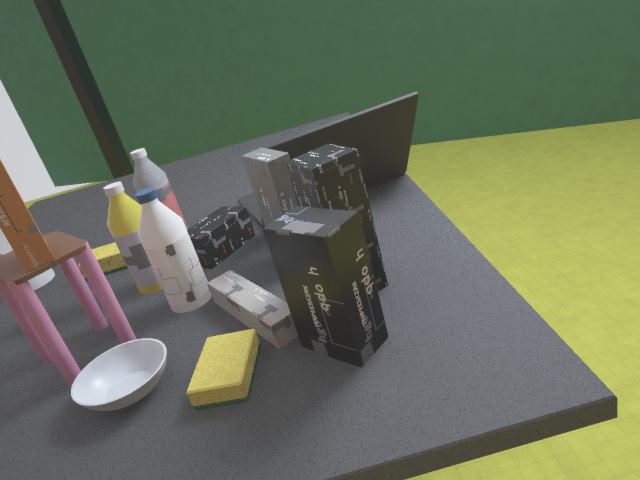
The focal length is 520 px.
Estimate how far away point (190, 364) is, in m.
0.690
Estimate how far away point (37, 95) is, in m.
4.931
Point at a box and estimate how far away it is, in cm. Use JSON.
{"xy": [254, 307], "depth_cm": 70.3}
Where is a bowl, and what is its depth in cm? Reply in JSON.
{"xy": [120, 375], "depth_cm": 69.7}
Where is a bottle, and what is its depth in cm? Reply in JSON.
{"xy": [171, 254], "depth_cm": 77.6}
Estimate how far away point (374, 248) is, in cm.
70.6
